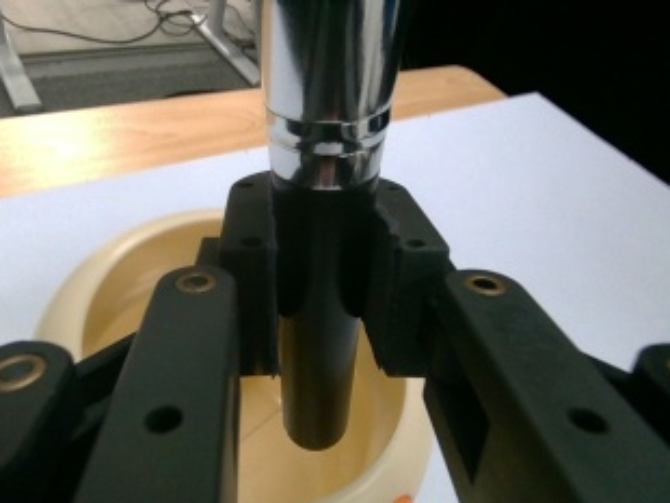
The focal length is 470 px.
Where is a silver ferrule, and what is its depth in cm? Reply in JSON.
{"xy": [333, 42], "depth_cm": 7.2}
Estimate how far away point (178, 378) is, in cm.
5.9
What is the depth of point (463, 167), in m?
0.387
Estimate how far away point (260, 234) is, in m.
0.089
